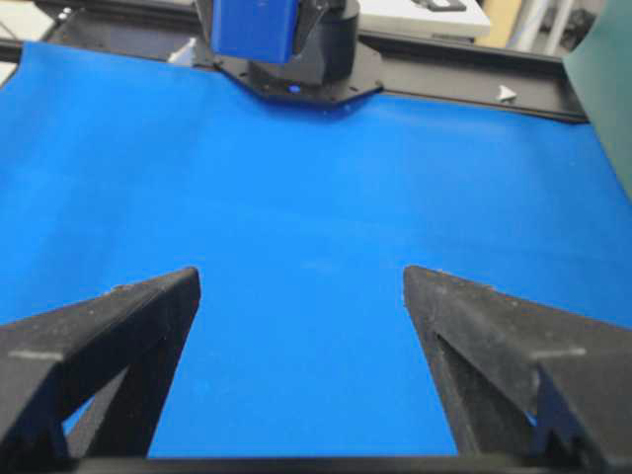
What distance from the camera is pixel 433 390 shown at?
46.1cm

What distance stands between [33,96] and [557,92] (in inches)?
25.38

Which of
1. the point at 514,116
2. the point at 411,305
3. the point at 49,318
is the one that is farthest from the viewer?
the point at 514,116

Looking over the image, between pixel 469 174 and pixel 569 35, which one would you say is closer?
pixel 469 174

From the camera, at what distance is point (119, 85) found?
27.56 inches

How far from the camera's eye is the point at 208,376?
0.443 metres

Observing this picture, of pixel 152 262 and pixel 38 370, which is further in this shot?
pixel 152 262

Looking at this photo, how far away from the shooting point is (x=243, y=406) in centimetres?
42.9

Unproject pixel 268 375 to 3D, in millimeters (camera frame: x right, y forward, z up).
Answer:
(-31, 450, -91)

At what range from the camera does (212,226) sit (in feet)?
1.821

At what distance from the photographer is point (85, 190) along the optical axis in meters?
0.566

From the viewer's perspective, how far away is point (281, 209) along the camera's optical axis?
585 mm

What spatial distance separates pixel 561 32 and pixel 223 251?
6.875 ft

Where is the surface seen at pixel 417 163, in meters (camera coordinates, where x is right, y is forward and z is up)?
(0.109, 0.669, 0.086)

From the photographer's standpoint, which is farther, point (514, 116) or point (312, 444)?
point (514, 116)

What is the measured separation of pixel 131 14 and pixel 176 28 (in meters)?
0.064

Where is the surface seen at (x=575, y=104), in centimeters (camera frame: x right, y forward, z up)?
(34.1, 83.3, 18.4)

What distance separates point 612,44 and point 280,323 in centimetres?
59.3

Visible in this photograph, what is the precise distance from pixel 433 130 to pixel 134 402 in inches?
25.27

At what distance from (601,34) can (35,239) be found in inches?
28.69

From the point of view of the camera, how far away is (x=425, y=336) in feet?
0.467

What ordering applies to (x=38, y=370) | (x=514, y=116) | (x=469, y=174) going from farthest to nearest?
(x=514, y=116), (x=469, y=174), (x=38, y=370)

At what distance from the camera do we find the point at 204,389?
0.435m
